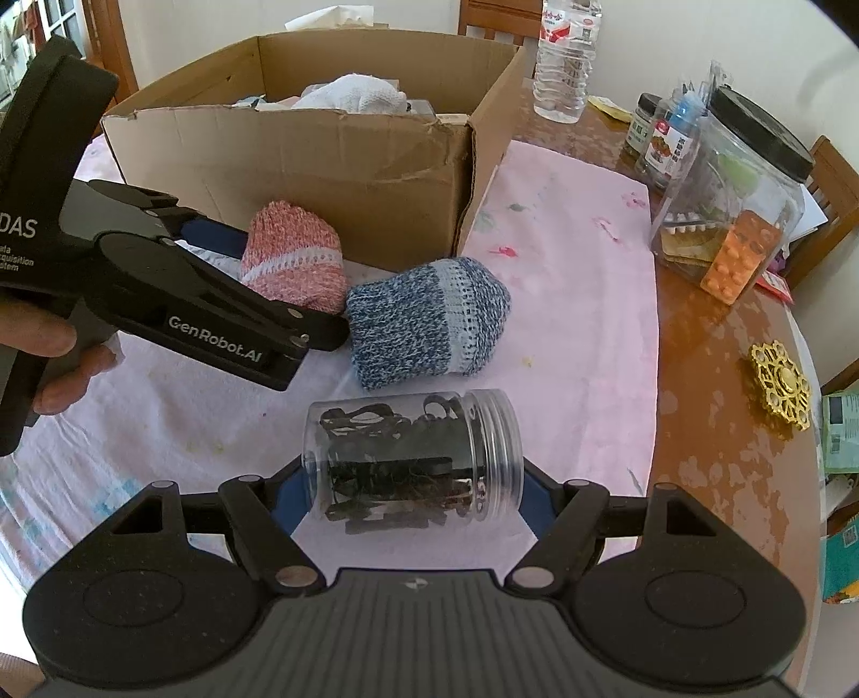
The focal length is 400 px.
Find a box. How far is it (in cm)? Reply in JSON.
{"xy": [321, 160], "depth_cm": 17.8}
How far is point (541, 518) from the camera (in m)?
0.107
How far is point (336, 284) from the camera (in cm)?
18.9
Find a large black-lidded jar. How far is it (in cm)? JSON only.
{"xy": [736, 188], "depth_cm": 18.5}
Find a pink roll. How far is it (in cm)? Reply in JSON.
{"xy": [292, 263], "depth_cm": 19.0}
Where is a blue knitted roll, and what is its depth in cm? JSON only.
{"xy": [429, 321], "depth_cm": 17.3}
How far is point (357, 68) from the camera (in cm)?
31.0
